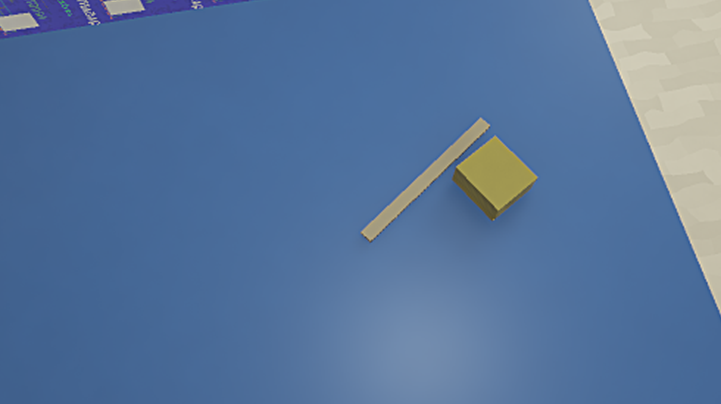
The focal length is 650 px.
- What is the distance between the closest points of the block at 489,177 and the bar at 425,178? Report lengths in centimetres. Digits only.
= 1.1
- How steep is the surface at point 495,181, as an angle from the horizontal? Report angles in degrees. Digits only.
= 0
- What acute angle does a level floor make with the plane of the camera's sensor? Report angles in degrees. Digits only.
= 21
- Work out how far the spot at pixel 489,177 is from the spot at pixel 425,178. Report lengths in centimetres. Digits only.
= 6.0
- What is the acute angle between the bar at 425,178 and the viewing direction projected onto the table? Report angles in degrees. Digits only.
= 44
